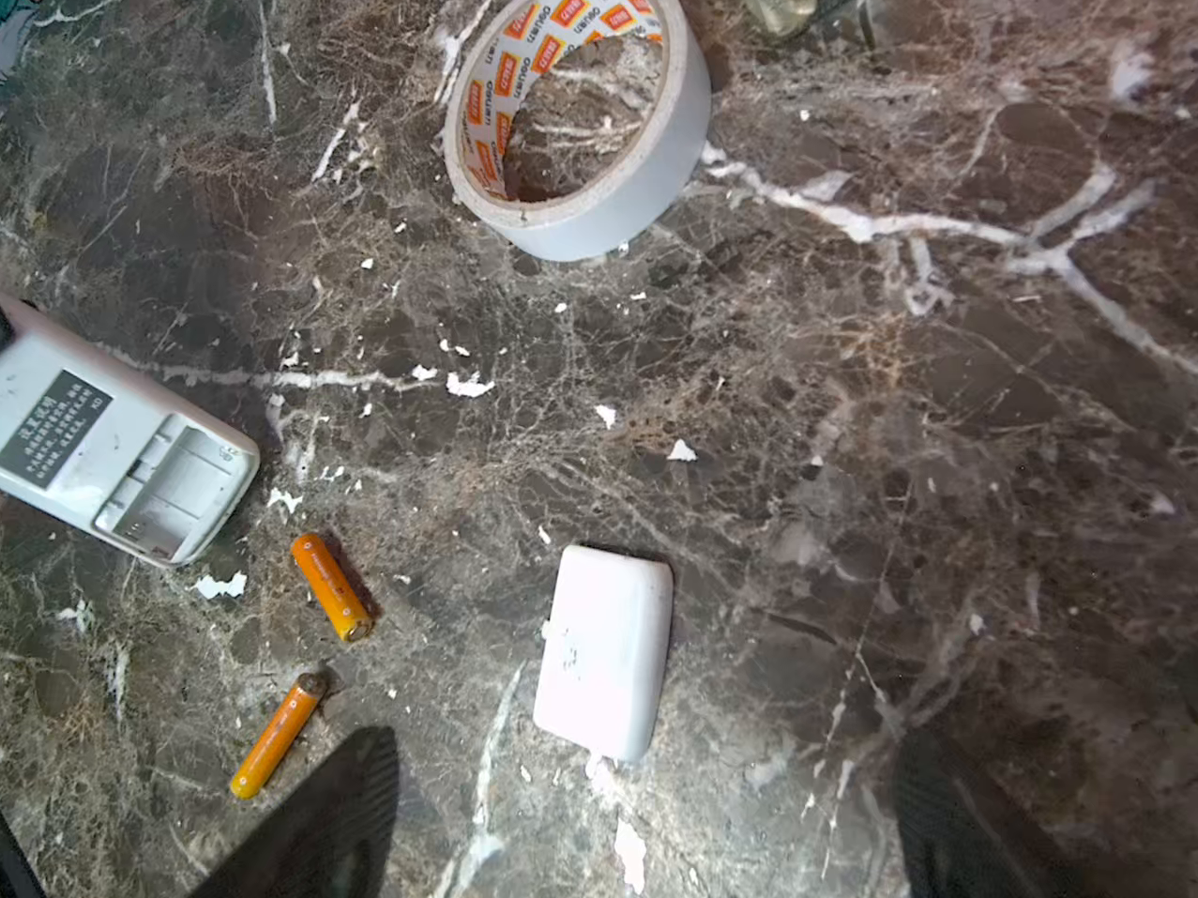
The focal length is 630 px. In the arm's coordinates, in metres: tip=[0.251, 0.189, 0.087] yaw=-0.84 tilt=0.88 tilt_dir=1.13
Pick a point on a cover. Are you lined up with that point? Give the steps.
Cover: pixel (602, 649)
Where the gripper would land if lowered vertically: (760, 706)
Error right in the image ≈ -0.042 m
Error up in the image ≈ 0.013 m
Image right, in the arm's axes = (cos(yaw), sin(yaw)) = (cos(-0.84), sin(-0.84)) = (0.667, -0.745)
Image up, in the arm's axes = (-sin(yaw), cos(yaw)) = (0.745, 0.667)
Move = error right × image right + error up × image up = -0.042 × (0.667, -0.745) + 0.013 × (0.745, 0.667) = (-0.018, 0.040) m
Goal = tip + move = (0.251, 0.189) + (-0.018, 0.040) = (0.233, 0.229) m
Length of the move = √((-0.018)² + 0.040²) = 0.044 m
Lined up (within 0.02 m)? 0.044 ≥ 0.02, so no
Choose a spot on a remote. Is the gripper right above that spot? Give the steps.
Remote: pixel (39, 419)
Where the gripper would land if lowered vertically: (760, 706)
Error right in the image ≈ -0.235 m
Error up in the image ≈ 0.083 m
Image right, in the arm's axes = (cos(yaw), sin(yaw)) = (cos(-0.84), sin(-0.84)) = (0.667, -0.745)
Image up, in the arm's axes = (-sin(yaw), cos(yaw)) = (0.745, 0.667)
Move = error right × image right + error up × image up = -0.235 × (0.667, -0.745) + 0.083 × (0.745, 0.667) = (-0.095, 0.230) m
Goal = tip + move = (0.251, 0.189) + (-0.095, 0.230) = (0.156, 0.419) m
Length of the move = √((-0.095)² + 0.230²) = 0.249 m
Lined up (within 0.02 m)? 0.249 ≥ 0.02, so no
